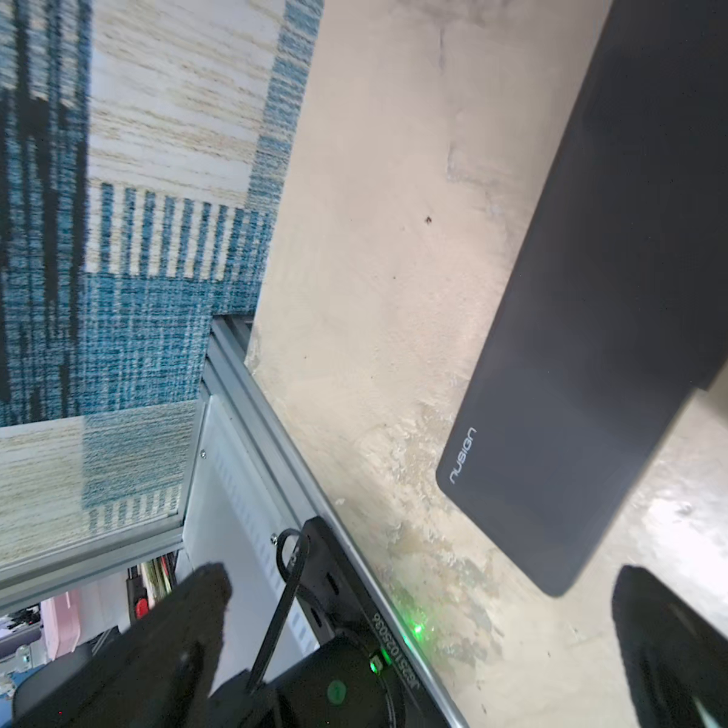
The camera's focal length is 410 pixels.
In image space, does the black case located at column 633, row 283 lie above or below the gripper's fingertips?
above

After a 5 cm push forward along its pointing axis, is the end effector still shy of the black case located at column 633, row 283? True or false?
true

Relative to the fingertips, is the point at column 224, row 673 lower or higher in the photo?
lower

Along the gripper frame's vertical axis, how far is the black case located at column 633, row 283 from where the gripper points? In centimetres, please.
4.6 cm up

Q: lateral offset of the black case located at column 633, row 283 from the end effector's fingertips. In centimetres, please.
7.4 cm to the right

